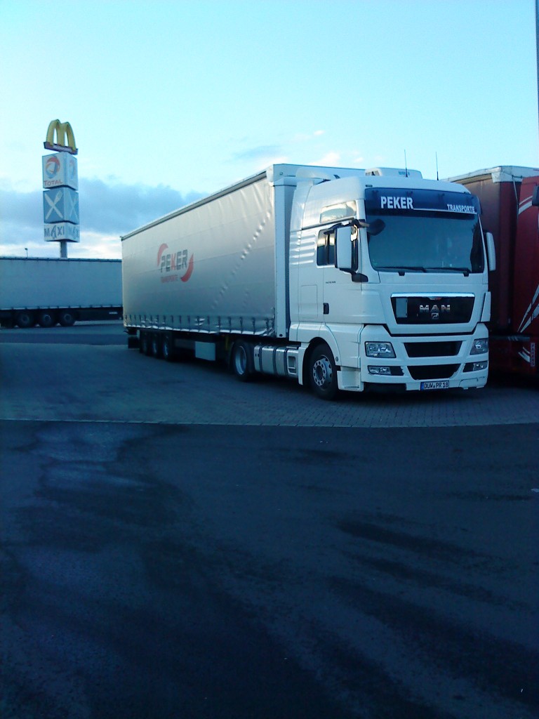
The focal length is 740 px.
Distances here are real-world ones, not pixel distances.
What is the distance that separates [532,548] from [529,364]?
8483 mm

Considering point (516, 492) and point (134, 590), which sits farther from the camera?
point (516, 492)

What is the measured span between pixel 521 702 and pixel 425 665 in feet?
1.57

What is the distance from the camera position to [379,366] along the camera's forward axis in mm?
11336

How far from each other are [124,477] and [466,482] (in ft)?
11.2

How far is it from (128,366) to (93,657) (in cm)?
1705

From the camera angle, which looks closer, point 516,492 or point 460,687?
point 460,687

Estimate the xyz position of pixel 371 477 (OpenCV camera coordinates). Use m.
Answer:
(1.02, 1.18, 7.35)

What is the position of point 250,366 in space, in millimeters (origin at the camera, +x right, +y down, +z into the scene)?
(-384, 152, 15234)

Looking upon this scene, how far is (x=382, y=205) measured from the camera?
11.3 meters

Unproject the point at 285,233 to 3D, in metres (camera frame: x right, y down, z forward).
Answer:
(0.29, -2.30, 13.45)

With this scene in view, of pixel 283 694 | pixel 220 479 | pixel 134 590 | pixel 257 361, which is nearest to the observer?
pixel 283 694

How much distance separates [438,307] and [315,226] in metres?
2.53

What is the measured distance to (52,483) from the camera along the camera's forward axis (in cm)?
741

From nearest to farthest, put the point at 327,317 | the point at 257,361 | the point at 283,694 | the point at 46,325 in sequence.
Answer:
the point at 283,694
the point at 327,317
the point at 257,361
the point at 46,325

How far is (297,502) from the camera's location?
654 cm

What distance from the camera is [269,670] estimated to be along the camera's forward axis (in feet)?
11.7

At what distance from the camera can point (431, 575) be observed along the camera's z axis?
475 cm

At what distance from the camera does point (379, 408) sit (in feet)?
38.6

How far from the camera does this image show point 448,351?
11.8 meters

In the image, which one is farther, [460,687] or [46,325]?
[46,325]

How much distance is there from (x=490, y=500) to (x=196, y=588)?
9.77ft

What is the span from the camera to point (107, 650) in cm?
381
